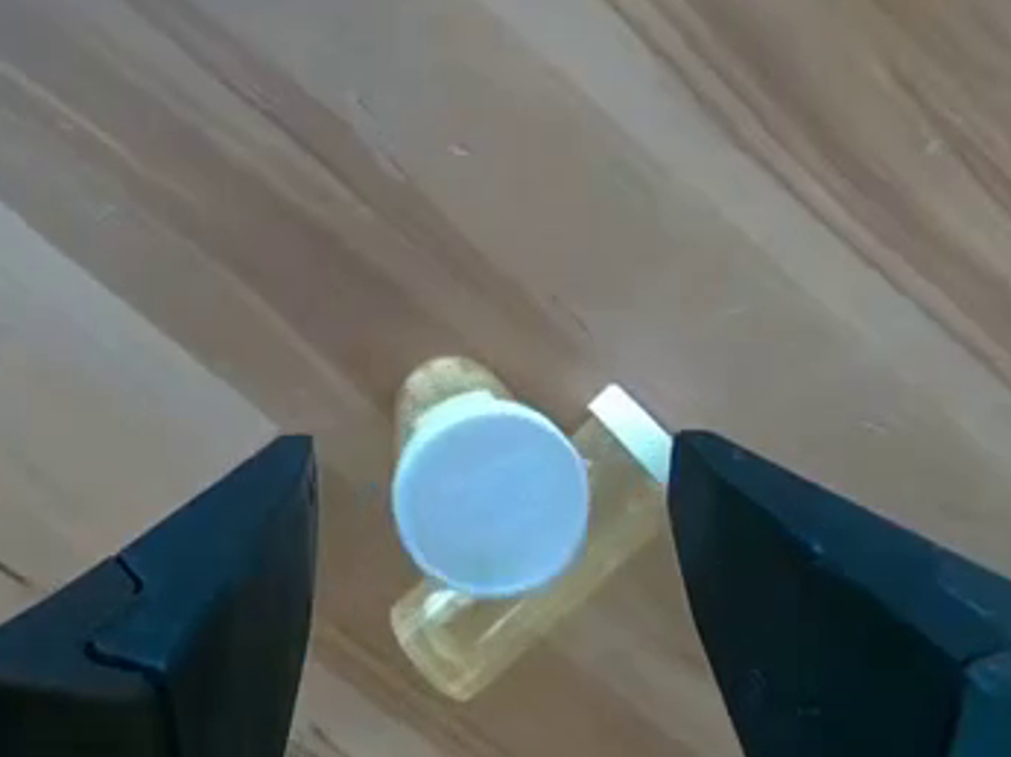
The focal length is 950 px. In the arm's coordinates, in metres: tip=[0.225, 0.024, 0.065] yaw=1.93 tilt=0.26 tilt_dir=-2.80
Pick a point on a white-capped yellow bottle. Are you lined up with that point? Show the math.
White-capped yellow bottle: at (527, 501)
Going straight down, the gripper lands at: (502, 447)
Gap right in the image ~ 0.004 m
Gap up in the image ~ -0.008 m
Image right, in the arm's axes = (cos(yaw), sin(yaw)) = (cos(1.93), sin(1.93)) = (-0.352, 0.936)
Image up, in the arm's axes = (-sin(yaw), cos(yaw)) = (-0.936, -0.352)
Move = gap right * image right + gap up * image up = 0.004 * (-0.352, 0.936) + (-0.008) * (-0.936, -0.352) = (0.006, 0.007) m
Goal = tip + move = (0.225, 0.024) + (0.006, 0.007) = (0.231, 0.031) m
Distance to move = sqrt(0.006**2 + 0.007**2) = 0.009 m
Lined up (within 0.02 m)? 0.009 < 0.02, so yes
